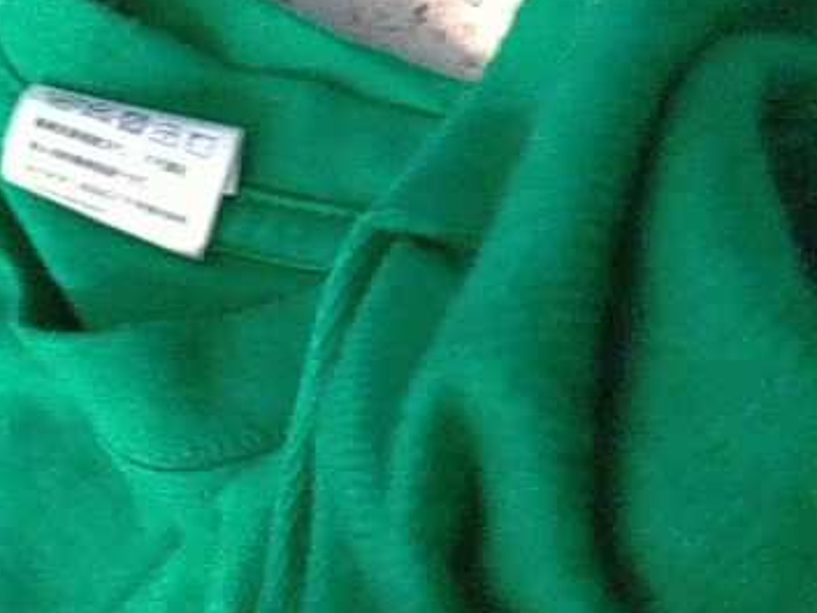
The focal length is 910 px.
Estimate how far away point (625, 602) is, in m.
0.060
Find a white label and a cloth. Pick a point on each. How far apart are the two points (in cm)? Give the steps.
White label: at (149, 172), depth: about 13.5 cm
Cloth: at (583, 393), depth: about 6.2 cm
Offset across the image: about 5.0 cm
Depth offset = 13.5 - 6.2 = 7.3 cm
Total distance = sqrt(offset across the image^2 + depth offset^2) = sqrt(5.0^2 + 7.3^2) = 8.8 cm
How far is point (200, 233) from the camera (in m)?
0.131
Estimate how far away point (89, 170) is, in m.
0.142
